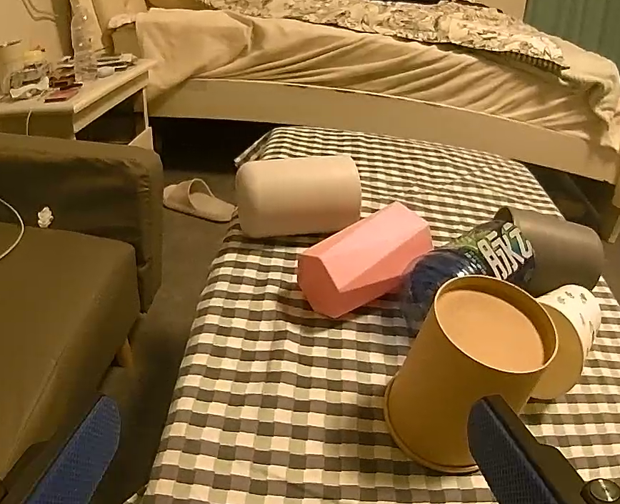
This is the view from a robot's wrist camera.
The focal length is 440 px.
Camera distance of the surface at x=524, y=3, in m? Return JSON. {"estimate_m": 2.30}
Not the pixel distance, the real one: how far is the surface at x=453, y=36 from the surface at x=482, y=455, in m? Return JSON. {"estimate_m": 1.41}
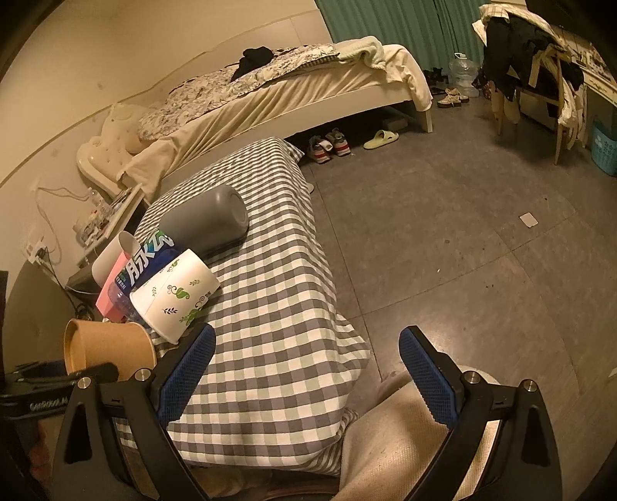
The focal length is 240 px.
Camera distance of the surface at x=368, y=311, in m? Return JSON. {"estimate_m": 0.71}
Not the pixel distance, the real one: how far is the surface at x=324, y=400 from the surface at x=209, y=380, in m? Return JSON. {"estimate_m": 0.11}
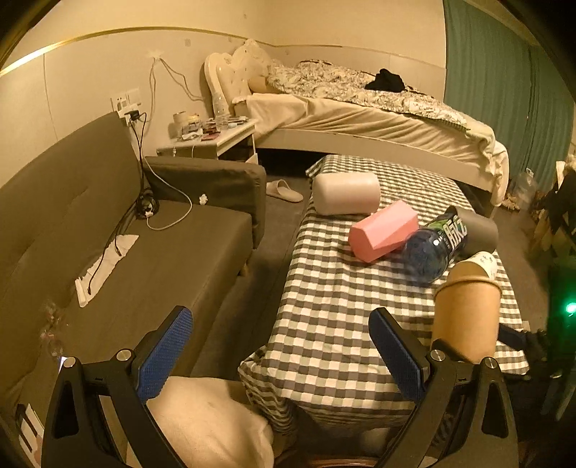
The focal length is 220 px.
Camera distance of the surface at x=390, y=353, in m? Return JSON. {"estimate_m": 0.08}
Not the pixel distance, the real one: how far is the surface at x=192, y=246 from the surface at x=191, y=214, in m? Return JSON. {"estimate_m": 0.17}
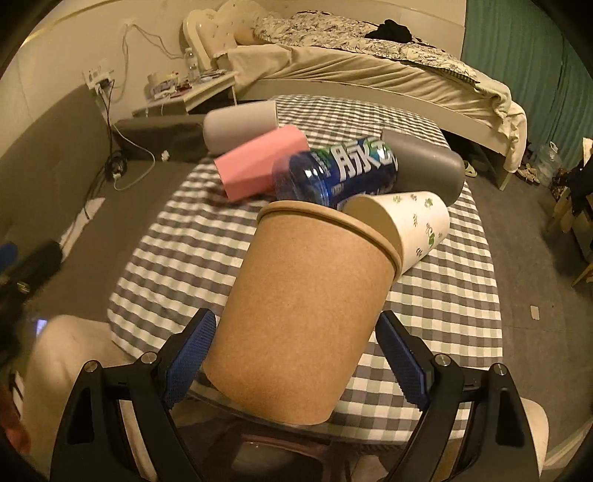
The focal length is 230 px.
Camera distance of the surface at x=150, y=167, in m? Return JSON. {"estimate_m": 0.68}
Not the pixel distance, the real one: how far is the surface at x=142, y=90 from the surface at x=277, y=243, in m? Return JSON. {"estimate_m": 1.34}
